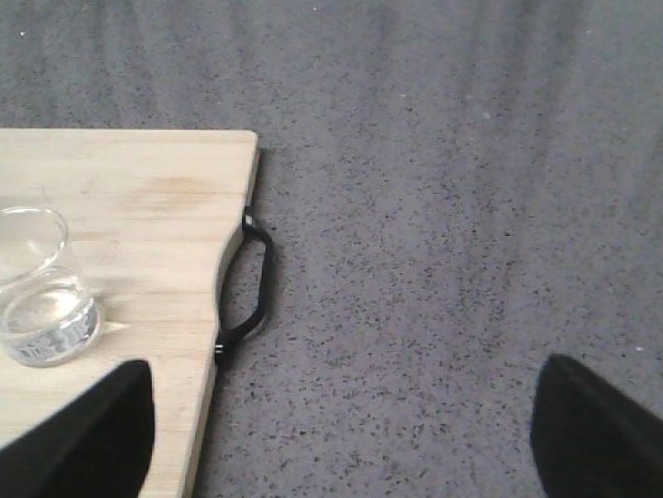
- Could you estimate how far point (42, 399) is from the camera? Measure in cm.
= 28.1
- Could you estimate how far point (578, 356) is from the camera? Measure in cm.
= 30.8
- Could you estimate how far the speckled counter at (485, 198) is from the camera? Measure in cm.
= 40.2
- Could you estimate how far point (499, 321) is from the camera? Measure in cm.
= 32.6
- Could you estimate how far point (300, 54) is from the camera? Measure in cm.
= 56.1
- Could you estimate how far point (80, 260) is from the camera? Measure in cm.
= 34.7
